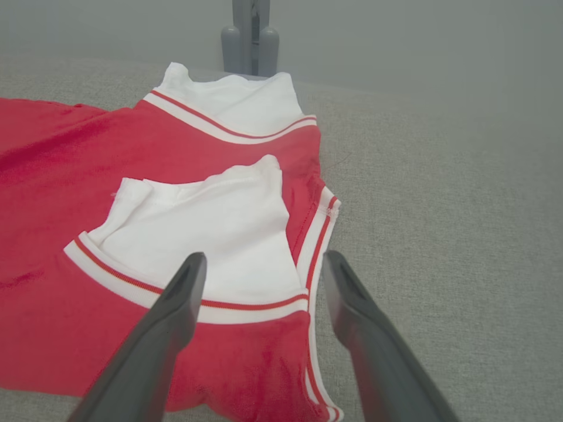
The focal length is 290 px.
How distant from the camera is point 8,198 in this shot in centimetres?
19.1

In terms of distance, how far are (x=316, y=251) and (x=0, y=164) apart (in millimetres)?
244

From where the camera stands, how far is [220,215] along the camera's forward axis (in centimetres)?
19.1

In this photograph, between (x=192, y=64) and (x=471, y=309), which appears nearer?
(x=471, y=309)

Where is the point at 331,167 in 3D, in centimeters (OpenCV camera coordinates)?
(4.1, -3.6, 25.0)

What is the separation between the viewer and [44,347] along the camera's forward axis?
14.4cm

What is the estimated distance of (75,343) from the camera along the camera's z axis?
147 millimetres

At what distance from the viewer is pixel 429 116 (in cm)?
31.3

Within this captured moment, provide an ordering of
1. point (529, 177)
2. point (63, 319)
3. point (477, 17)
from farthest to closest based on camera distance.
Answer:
point (477, 17)
point (529, 177)
point (63, 319)

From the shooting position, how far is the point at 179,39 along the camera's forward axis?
60.1 centimetres

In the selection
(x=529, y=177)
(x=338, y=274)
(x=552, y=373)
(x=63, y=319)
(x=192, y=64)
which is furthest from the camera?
(x=192, y=64)

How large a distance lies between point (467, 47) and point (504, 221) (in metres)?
0.50

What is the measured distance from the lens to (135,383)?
2.19 inches

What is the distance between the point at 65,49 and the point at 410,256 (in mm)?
792

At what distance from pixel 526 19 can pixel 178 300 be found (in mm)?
741

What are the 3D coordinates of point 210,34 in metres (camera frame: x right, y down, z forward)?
(-0.143, -0.354, 0.594)

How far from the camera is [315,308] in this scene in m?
0.18

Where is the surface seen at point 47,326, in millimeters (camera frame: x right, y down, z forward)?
(-134, 66, 149)

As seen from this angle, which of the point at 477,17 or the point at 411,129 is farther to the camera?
the point at 477,17

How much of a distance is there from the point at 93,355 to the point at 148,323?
0.12m

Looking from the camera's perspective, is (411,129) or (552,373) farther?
(411,129)

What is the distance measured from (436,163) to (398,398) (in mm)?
254

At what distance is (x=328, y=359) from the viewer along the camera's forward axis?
0.17m
